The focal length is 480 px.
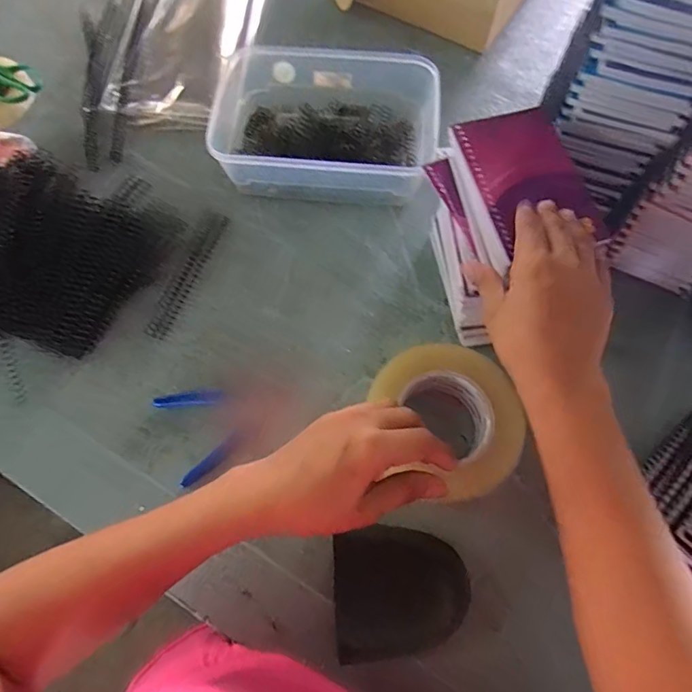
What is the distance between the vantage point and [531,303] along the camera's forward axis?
286mm

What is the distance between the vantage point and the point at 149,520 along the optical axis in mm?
288

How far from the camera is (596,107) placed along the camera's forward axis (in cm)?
39.1

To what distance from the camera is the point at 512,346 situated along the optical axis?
0.292 meters

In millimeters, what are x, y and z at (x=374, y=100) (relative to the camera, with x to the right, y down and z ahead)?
(33, -291, 566)

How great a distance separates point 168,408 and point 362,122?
15.84 inches

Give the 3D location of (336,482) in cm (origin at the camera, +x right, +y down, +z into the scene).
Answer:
(-0.5, 7.4, 25.9)

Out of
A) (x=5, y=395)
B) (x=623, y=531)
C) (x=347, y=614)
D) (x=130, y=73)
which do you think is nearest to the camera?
(x=623, y=531)

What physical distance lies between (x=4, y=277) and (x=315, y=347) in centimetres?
29.0

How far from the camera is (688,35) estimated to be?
329 mm

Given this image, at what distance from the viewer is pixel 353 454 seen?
0.858 ft

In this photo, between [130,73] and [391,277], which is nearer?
[391,277]

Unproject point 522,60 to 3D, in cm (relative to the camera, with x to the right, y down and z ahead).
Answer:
(23.2, -37.6, 62.8)

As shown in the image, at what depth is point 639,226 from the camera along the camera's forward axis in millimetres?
447

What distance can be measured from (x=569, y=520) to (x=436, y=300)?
0.897 ft

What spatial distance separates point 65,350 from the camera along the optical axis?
45.7cm

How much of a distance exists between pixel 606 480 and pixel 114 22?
79.1 centimetres

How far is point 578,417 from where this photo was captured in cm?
26.8

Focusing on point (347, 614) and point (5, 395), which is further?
point (5, 395)

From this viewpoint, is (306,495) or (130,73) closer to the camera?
(306,495)

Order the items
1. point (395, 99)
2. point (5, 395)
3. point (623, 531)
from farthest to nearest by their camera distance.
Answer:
point (395, 99) > point (5, 395) > point (623, 531)

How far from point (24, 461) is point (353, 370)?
0.324m

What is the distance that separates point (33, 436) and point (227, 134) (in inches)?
14.54
